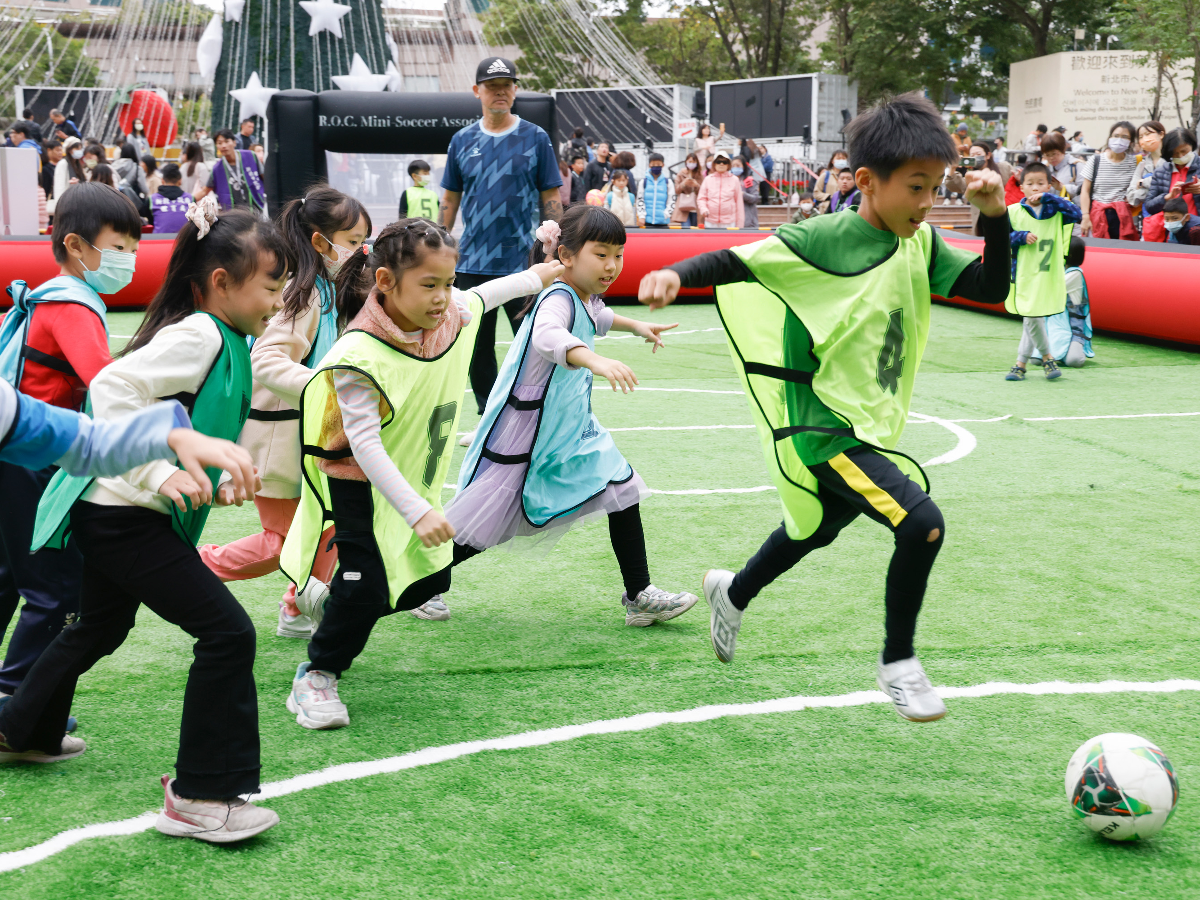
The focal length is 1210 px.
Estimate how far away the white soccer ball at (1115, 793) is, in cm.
289.3
